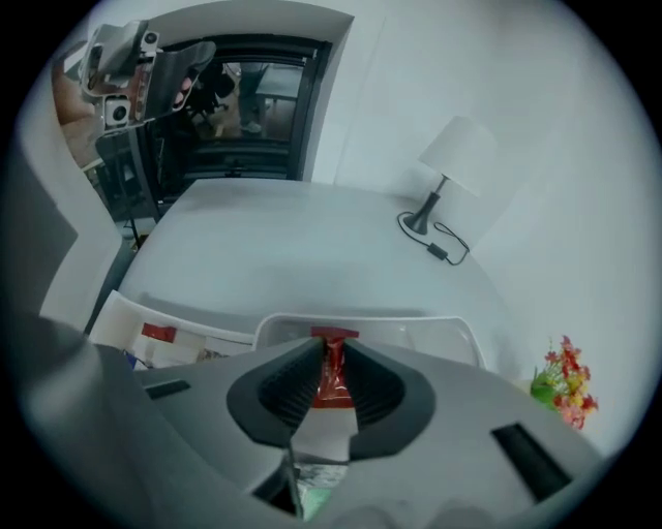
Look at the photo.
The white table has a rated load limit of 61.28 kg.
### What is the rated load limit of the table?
61.28 kg

### How far away from the viewer does the white table lamp near (x=453, y=165) sit?
Looks like 28.8 cm.

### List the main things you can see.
Lamp, table, red packets, white bins, flowers, dark-framed glass

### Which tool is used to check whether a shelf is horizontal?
A spirit level

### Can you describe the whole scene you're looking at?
I'm looking through a wide, round view at a white table against pale walls, with a lamp and its dark cord on it. My dark gripper fingers are around a red packet, with white bins beyond them and colourful flowers off to the right. At the back there is a dark-framed glass opening, and a piece of equipment with cameras is at the upper left.

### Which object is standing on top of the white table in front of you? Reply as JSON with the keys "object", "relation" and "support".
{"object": "lamp", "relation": "on", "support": "white table"}

### If I'm looking through this camera, how far away is the spot at (x=474, y=300)?
Depth: 32.9 cm.

